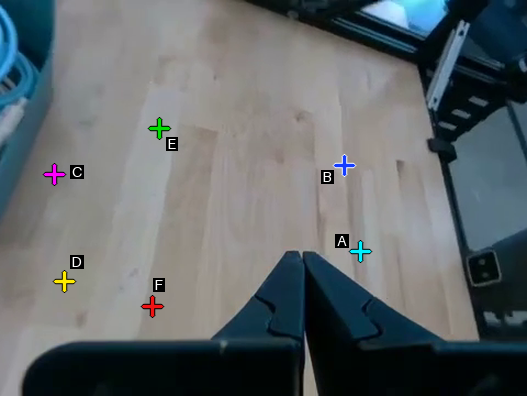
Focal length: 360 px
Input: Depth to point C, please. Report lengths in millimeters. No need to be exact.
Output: 367 millimetres
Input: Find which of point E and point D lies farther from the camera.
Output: point E
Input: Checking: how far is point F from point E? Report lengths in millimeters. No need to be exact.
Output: 212 millimetres
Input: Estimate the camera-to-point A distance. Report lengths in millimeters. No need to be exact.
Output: 454 millimetres
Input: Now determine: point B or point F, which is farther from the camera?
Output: point B
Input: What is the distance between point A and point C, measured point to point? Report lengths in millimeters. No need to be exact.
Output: 363 millimetres
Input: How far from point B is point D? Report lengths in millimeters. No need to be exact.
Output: 375 millimetres
